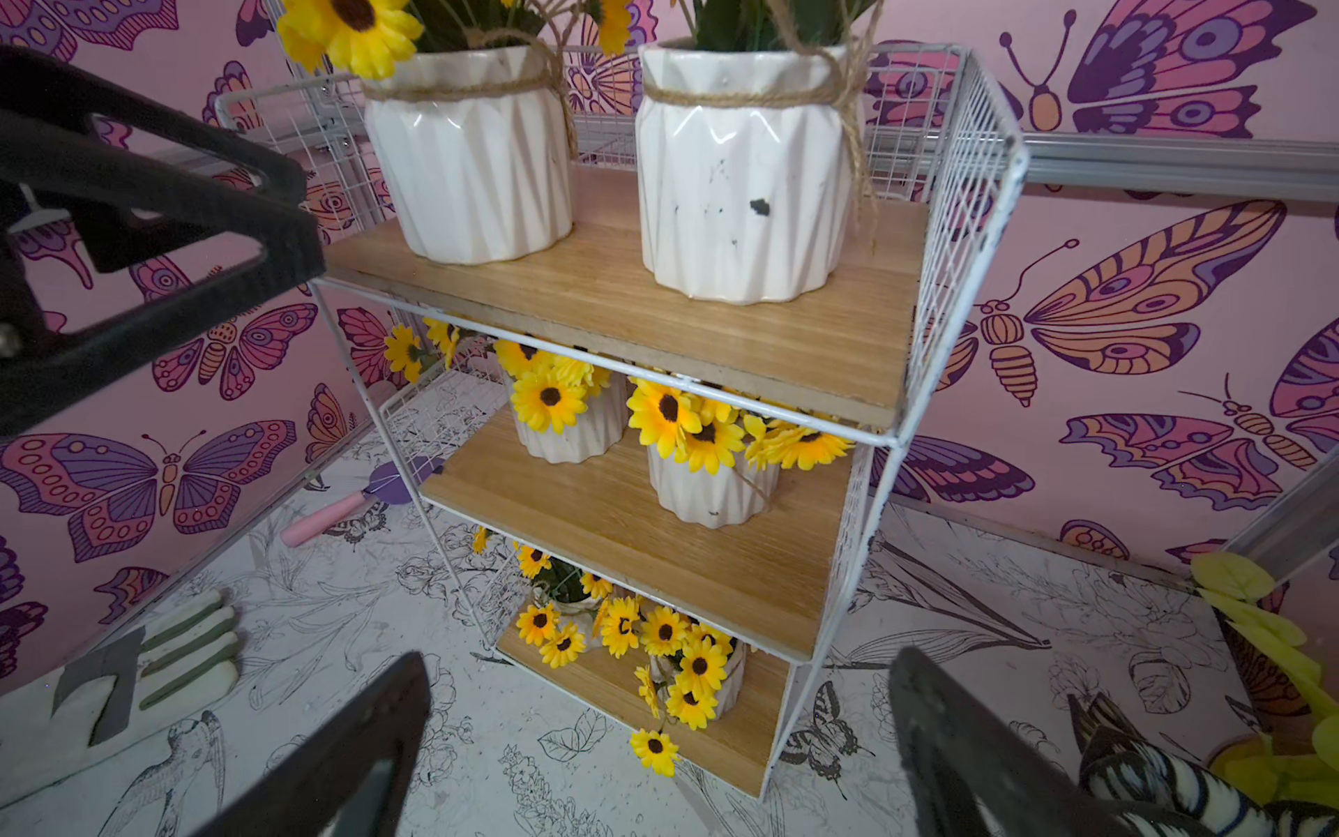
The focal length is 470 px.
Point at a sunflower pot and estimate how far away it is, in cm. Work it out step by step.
Pixel: (471, 158)
Edges: (381, 167), (566, 143)
Span in pixels = sqrt((566 - 381)^2 + (167 - 143)^2) = 187 px
Real span: about 8.3 cm
Depth = focal length * real span / span in pixels = 470 * 8.3 / 187 = 20.9 cm
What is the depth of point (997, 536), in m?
0.58
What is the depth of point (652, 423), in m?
0.20
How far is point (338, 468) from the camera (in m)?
0.72
